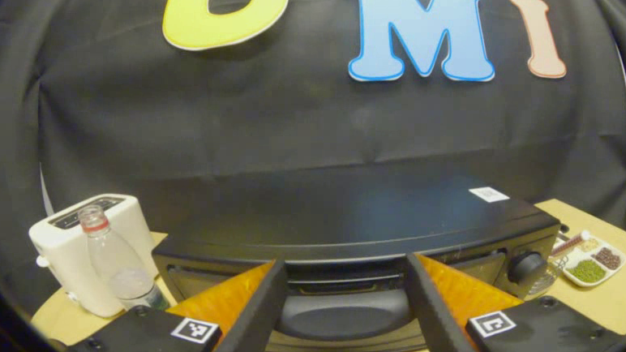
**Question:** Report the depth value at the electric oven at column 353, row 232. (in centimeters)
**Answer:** 19.7 cm

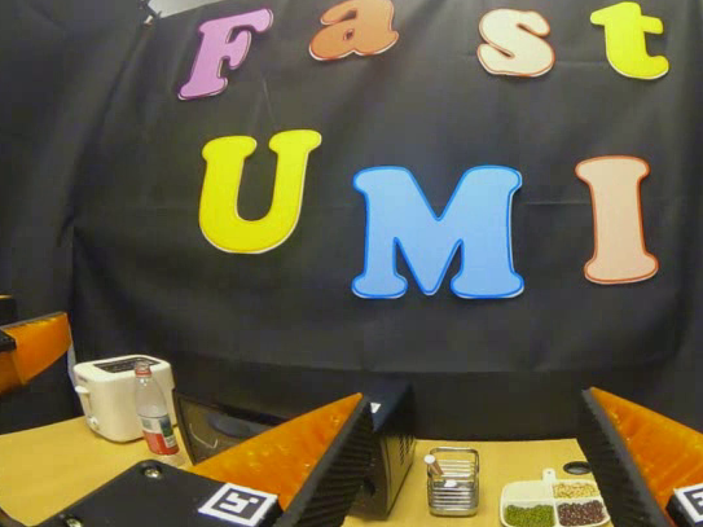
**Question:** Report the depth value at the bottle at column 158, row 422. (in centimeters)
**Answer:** 60.2 cm

